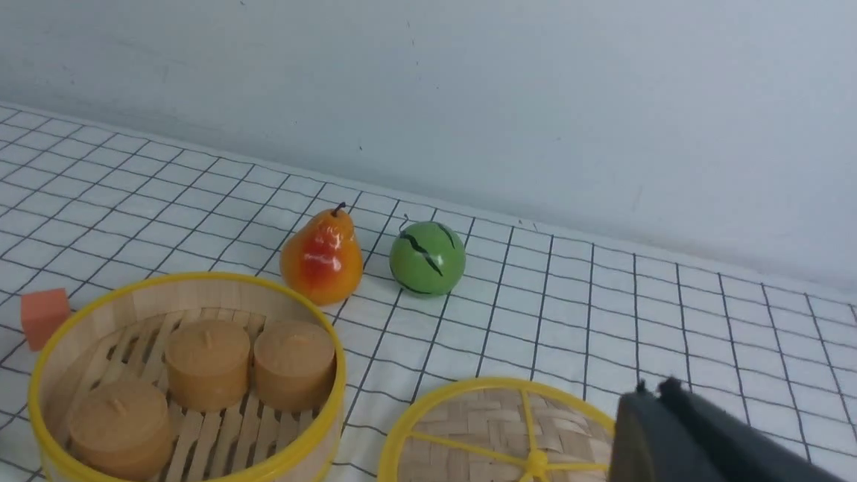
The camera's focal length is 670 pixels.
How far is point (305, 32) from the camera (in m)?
0.805
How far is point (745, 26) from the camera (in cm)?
67.0
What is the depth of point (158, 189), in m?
0.833
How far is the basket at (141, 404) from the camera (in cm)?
44.0
